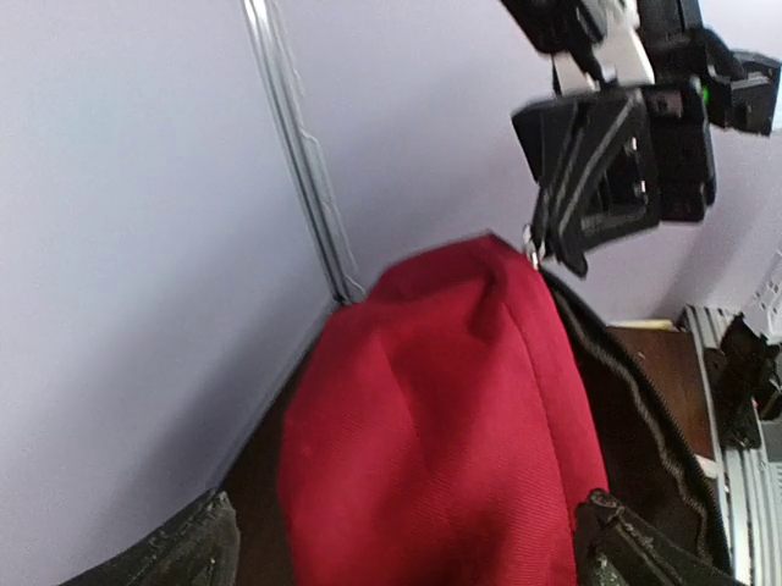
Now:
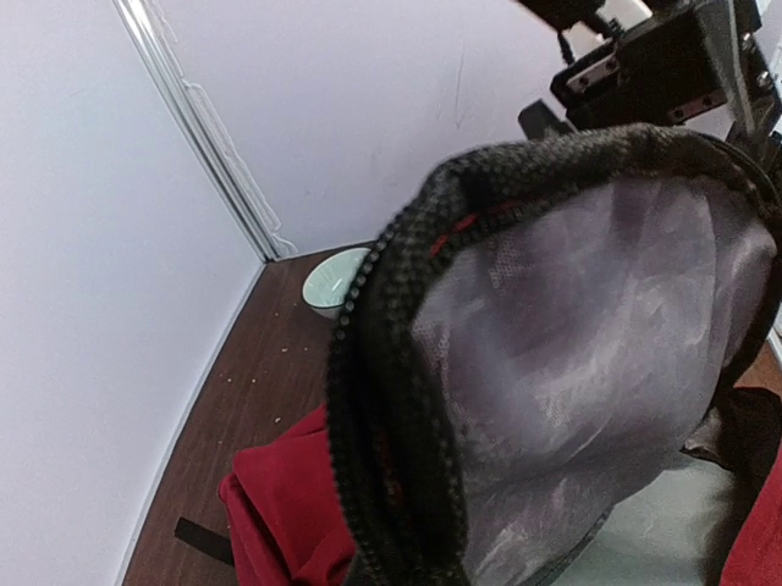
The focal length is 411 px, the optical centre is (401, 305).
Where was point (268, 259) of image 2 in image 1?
[339, 296]
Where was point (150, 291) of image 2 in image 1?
[245, 314]
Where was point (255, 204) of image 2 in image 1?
[340, 249]
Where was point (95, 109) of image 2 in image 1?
[224, 146]
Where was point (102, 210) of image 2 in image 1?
[218, 241]
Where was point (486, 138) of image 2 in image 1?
hidden
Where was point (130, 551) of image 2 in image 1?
hidden
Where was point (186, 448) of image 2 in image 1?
[252, 450]
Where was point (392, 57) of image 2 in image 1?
[490, 169]
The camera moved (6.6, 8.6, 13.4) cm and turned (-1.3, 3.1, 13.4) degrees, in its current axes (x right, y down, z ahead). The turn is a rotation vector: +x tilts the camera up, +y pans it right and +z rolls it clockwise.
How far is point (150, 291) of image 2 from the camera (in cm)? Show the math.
Same point in image 1: (245, 314)
Lens distortion: too large to triangulate
Depth ≈ 50.9 cm
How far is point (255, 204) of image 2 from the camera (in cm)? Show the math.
Same point in image 1: (340, 249)
Lens distortion: too large to triangulate
Depth ≈ 70.8 cm
